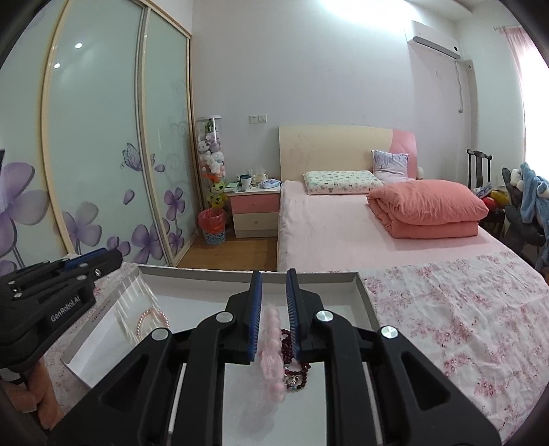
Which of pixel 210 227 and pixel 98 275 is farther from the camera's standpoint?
pixel 210 227

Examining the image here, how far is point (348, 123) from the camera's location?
1.868 m

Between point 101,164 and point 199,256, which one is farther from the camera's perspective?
point 199,256

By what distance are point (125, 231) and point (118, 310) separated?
1.098 meters

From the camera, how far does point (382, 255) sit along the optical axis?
2.795ft

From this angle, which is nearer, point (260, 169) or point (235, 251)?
point (235, 251)

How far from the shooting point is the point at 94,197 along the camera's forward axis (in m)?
0.807

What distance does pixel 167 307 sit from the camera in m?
0.246

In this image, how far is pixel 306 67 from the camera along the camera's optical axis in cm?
166.8

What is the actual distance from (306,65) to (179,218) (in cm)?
191.3

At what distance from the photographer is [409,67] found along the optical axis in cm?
151.5

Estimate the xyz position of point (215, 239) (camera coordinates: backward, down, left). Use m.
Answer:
(-1.887, 0.155, 0.540)

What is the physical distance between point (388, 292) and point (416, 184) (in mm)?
1073

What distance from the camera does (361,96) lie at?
174.4 centimetres

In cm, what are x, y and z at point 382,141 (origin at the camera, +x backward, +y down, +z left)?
(-183.6, -82.2, -109.1)

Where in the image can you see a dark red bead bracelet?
(294,360)

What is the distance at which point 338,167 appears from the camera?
1964 millimetres

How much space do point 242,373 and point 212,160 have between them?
1937 millimetres
